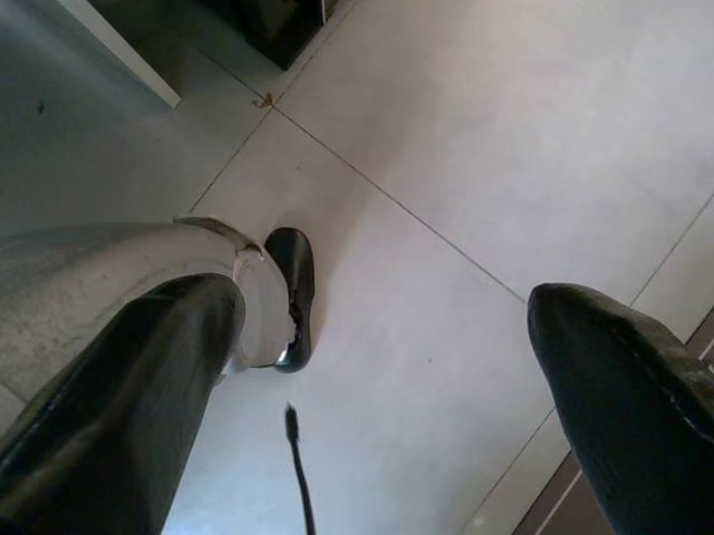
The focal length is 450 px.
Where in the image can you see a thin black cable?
(299, 468)

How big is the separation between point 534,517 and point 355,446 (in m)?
0.252

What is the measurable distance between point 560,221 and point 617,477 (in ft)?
2.017

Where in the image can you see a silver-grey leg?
(102,291)

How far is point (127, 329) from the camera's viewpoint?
0.226ft

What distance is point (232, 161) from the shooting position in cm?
61.9

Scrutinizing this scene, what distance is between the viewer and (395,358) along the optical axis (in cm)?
62.6

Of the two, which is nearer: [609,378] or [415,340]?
[609,378]

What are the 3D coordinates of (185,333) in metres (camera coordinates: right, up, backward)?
(-0.028, -0.012, -0.076)

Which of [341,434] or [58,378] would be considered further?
[341,434]

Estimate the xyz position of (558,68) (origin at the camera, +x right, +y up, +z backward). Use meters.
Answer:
(0.293, 0.277, -0.627)

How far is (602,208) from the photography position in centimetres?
62.9

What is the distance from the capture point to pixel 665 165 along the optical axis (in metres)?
0.640

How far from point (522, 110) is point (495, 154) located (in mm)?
75

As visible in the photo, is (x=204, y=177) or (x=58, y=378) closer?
(x=58, y=378)

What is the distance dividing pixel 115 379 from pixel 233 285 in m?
0.047

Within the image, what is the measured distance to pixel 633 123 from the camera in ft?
2.083

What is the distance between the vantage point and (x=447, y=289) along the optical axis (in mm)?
624

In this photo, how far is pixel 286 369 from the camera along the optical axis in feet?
2.003
